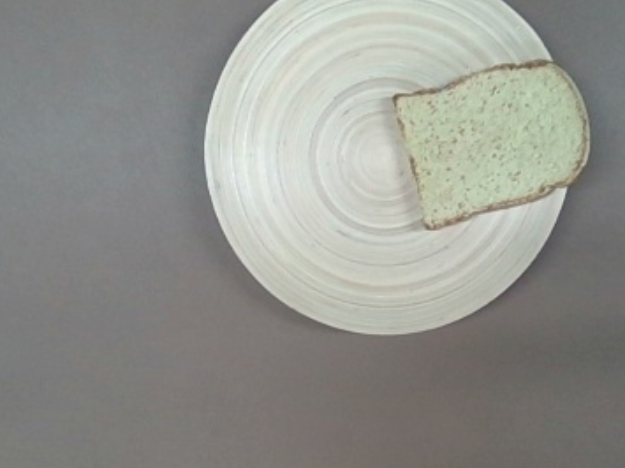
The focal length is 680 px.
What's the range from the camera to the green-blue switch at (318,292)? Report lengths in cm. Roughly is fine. not in the image
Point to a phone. not in this picture
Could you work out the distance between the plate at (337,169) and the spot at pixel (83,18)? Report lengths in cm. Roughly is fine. approximately 26cm
